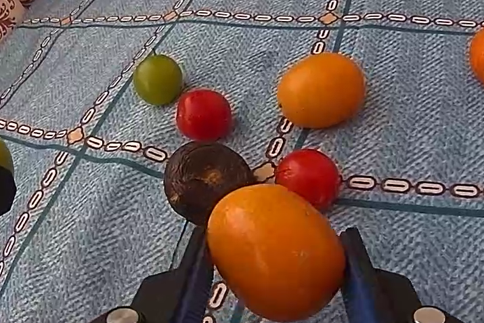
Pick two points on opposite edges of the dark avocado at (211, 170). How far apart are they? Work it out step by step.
Actual span ≈ 3.8 cm
Opposite edges: (170, 205), (234, 151)
Apparent span = √((234 - 170)² + (205 - 151)²) = 84 px
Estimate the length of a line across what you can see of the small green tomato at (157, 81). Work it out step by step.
Actual span ≈ 3.0 cm
Opposite edges: (147, 103), (170, 57)
Apparent span = √((170 - 147)² + (103 - 57)²) = 51 px
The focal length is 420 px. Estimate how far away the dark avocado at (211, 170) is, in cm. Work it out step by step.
Depth = focal length × actual span / apparent span = 420 × 3.8 / 84 = 19.0 cm
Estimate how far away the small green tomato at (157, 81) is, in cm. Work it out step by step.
Depth = focal length × actual span / apparent span = 420 × 3.0 / 51 = 24.7 cm
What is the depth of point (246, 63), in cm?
26.1
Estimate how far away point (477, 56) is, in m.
0.197
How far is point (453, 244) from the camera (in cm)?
15.5
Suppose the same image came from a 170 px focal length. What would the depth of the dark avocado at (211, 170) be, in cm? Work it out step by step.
Depth = focal length × actual span / apparent span = 170 × 3.8 / 84 = 7.7 cm
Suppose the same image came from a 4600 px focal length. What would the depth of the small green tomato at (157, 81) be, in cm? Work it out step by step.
Depth = focal length × actual span / apparent span = 4600 × 3.0 / 51 = 270.6 cm
